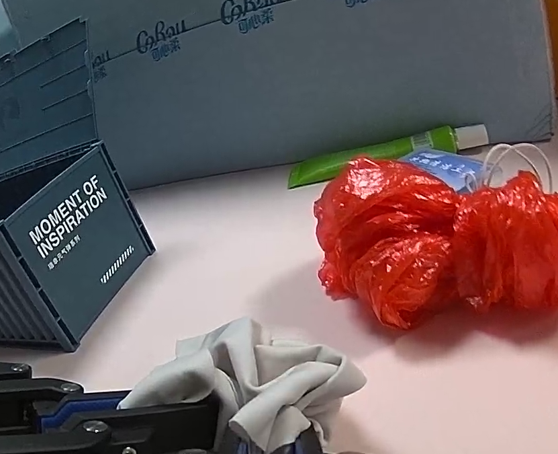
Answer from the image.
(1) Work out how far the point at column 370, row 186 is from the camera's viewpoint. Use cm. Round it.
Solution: 22 cm
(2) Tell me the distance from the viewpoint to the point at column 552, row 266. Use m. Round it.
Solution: 0.17 m
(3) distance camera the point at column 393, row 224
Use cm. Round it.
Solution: 21 cm
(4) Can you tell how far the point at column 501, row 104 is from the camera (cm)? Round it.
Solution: 35 cm
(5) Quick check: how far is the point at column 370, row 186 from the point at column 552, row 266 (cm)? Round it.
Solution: 8 cm
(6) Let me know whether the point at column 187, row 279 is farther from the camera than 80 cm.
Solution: No
